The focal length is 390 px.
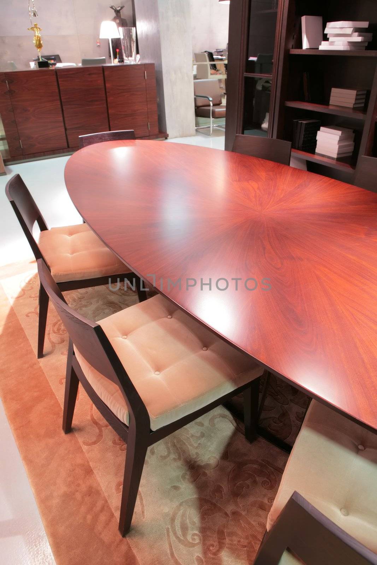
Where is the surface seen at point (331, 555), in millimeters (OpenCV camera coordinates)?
(204, 390, 552)

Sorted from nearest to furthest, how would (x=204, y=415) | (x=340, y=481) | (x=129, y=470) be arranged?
(x=340, y=481)
(x=129, y=470)
(x=204, y=415)

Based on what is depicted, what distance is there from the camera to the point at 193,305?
3.26 feet

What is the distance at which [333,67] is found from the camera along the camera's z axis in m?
2.97

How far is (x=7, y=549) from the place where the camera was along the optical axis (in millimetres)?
1171

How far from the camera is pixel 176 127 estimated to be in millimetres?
6035

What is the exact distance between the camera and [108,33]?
645cm

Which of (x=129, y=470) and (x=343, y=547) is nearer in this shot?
(x=343, y=547)

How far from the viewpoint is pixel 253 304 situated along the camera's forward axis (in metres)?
0.99

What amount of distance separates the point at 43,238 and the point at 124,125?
4.25m

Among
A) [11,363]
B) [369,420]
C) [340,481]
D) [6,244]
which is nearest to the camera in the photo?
[369,420]

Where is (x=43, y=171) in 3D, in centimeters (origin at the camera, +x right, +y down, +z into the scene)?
(-180, -139, 481)

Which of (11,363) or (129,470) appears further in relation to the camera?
(11,363)

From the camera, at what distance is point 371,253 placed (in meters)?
1.19

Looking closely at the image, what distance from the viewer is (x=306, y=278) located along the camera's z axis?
3.54 feet

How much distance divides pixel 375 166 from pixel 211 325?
137cm

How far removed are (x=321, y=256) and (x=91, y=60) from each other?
6.02 metres

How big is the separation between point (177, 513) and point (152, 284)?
747 mm

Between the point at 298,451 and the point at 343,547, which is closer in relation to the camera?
the point at 343,547

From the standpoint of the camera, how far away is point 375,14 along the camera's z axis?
253cm

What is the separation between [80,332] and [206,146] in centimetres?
506

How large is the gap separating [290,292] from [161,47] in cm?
554

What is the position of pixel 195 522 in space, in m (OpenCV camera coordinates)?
(0.02, 0.75, 1.20)
